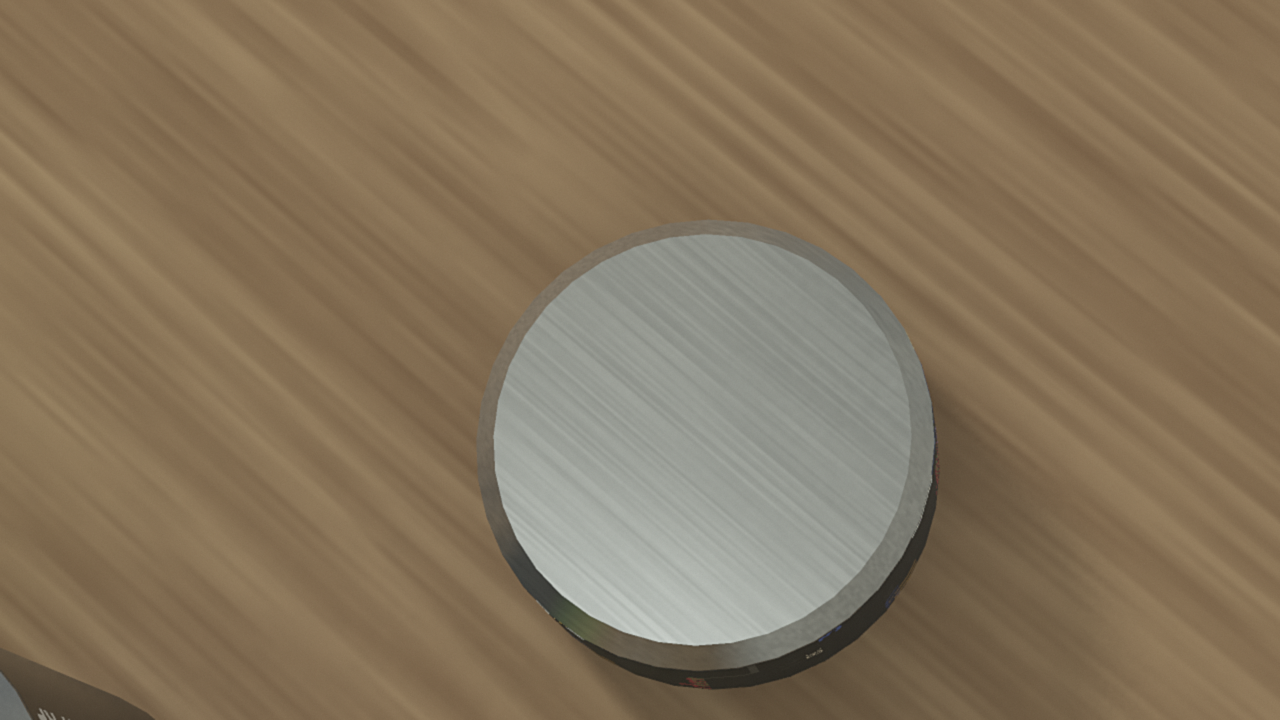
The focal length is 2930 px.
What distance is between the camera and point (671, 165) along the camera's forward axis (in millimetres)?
586

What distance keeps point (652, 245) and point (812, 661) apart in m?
0.083

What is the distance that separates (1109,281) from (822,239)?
5.7cm

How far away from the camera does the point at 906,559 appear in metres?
0.538

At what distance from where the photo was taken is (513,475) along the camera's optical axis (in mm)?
539

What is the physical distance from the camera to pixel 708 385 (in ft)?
1.766

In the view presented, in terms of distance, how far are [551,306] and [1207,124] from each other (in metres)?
0.136

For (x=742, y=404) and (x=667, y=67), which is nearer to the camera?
(x=742, y=404)

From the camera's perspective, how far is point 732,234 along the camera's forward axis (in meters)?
0.545

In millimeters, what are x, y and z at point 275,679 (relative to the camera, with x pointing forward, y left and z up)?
(572, 71, -62)

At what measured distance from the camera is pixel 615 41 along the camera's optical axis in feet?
1.949

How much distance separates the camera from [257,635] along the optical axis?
1.885ft

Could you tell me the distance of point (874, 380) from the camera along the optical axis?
53.4cm

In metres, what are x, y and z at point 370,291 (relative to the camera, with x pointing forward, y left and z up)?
(0.588, 0.054, 0.014)

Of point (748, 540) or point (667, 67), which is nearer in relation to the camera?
point (748, 540)

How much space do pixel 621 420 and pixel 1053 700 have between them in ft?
0.321

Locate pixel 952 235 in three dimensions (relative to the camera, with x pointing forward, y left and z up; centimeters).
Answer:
(57.5, -6.1, 2.4)

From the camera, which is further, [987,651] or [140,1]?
[140,1]

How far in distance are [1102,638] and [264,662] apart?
16.2 cm

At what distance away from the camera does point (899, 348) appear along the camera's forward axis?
0.537 meters

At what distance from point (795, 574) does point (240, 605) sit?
11.8cm
